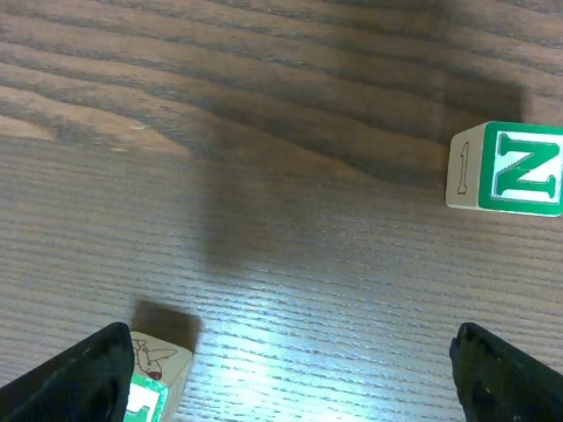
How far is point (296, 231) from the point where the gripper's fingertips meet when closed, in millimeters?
69

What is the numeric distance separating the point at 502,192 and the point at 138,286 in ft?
0.477

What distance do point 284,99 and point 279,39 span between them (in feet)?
0.080

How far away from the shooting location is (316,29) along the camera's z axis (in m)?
0.155

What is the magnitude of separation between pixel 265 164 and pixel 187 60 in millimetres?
55

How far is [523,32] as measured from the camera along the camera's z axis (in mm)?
149

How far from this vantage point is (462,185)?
138 millimetres

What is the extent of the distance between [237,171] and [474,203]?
91 millimetres

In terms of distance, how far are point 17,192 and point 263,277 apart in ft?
0.372

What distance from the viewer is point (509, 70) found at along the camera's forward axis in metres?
0.150

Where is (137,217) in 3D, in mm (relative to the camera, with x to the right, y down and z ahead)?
(-61, 3, 163)

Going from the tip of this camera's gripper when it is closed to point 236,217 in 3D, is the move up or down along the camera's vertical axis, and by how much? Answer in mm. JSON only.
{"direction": "up", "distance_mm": 31}

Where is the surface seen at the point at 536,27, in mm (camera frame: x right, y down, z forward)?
(102, -73, 149)

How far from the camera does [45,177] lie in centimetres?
16.5

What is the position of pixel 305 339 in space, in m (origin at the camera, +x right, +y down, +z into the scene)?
(0.010, 0.054, 0.161)

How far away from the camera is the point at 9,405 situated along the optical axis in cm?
6.1

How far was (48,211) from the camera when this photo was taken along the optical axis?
0.166 m

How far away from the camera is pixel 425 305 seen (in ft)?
0.514

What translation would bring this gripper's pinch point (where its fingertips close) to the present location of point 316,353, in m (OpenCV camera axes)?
(0.014, 0.026, 0.066)

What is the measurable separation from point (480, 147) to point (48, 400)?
13.5cm

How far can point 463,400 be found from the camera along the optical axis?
0.278 ft

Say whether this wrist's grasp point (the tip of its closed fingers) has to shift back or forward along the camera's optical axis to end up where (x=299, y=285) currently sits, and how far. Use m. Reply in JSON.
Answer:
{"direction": "forward", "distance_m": 0.065}
